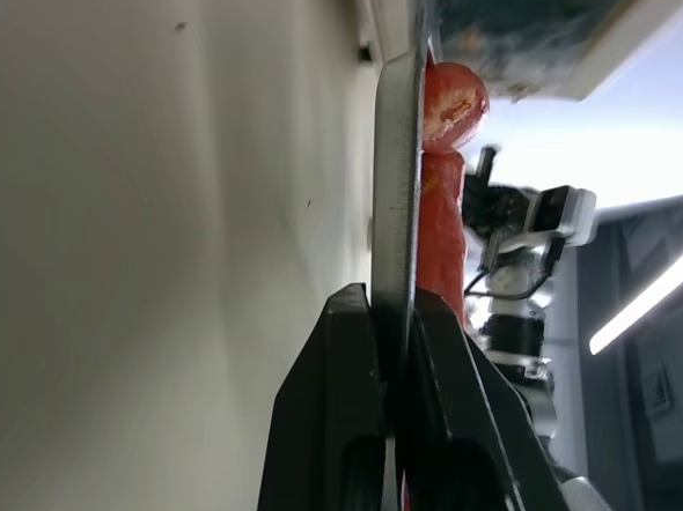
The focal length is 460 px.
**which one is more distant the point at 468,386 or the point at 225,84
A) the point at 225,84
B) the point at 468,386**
A

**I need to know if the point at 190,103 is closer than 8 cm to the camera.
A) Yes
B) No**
B

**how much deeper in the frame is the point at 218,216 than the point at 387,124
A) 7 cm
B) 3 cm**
A

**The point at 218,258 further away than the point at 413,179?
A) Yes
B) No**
A

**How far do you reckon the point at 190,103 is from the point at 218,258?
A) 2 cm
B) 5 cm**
B

